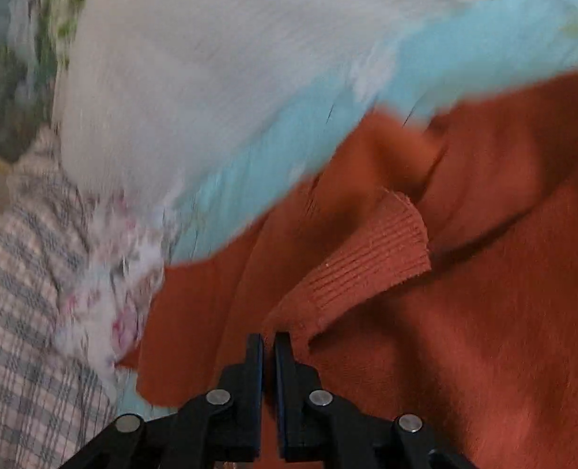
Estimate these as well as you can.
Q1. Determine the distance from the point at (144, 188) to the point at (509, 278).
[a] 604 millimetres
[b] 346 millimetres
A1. a

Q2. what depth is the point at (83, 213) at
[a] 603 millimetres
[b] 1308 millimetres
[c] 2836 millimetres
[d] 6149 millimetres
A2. a

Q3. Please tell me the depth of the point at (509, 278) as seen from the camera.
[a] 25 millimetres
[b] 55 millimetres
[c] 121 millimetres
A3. c

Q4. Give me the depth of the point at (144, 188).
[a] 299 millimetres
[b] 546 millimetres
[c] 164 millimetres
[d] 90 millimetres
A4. b

